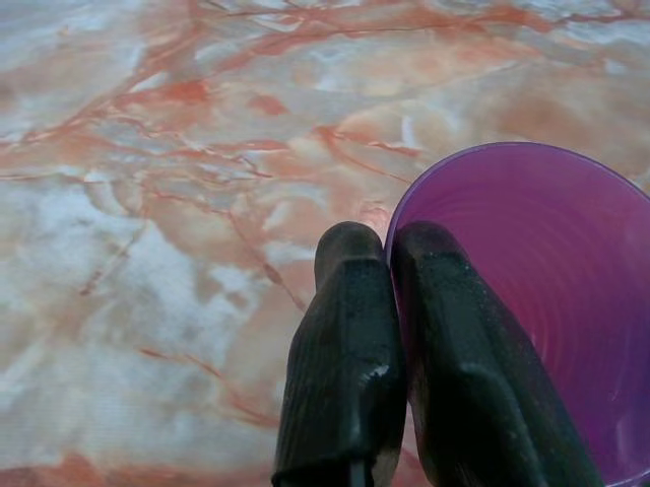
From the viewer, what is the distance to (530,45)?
0.35 metres

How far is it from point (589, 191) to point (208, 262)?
0.513 ft

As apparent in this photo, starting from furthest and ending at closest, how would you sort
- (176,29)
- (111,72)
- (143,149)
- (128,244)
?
(176,29)
(111,72)
(143,149)
(128,244)

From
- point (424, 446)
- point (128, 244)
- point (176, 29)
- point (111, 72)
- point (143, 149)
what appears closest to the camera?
point (424, 446)

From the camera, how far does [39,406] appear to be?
155mm

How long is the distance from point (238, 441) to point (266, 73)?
0.800 feet

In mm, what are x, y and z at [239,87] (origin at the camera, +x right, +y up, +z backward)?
(-59, 106, -286)

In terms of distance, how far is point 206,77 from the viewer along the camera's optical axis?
291 mm

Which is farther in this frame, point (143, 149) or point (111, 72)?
point (111, 72)

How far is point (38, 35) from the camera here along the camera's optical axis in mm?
312

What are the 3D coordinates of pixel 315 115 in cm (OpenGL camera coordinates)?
(-0.6, 8.3, -27.1)

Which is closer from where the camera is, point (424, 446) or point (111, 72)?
point (424, 446)

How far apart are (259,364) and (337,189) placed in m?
0.11

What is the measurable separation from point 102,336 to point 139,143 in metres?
0.12

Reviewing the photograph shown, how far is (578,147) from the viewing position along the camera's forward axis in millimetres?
268

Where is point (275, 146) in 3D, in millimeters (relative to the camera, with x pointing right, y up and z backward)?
(-30, 57, -251)

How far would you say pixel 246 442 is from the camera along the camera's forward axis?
153 millimetres

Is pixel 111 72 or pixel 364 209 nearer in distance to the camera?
pixel 364 209

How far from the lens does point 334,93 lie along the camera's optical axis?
0.943ft

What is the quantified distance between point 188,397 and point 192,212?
0.313ft

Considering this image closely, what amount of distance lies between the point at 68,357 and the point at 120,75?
0.678ft

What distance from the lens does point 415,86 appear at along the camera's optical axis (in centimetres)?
29.8

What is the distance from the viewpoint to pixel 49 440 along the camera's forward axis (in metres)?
0.15
